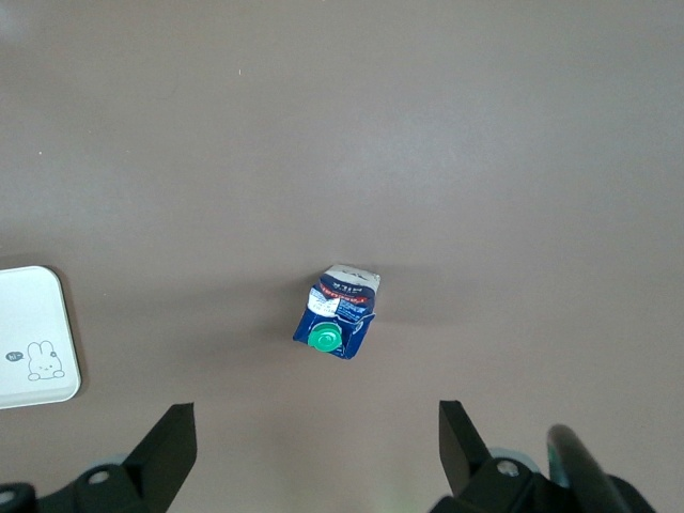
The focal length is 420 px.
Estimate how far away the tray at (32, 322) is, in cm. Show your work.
Real size ≈ 22.8 cm
Edges: (41, 266), (41, 404)
Size in pixels = 404 − 266 = 138 px
Depth = focal length × real size ÷ size in pixels = 420 × 22.8 ÷ 138 = 69.4 cm
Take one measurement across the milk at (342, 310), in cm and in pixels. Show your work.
Real size ≈ 7.6 cm
Edges: (308, 297), (371, 321)
Size in pixels = √((371 − 308)² + (321 − 297)²) = 67 px
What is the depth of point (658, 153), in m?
0.59
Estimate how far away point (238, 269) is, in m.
0.63
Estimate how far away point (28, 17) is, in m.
0.59
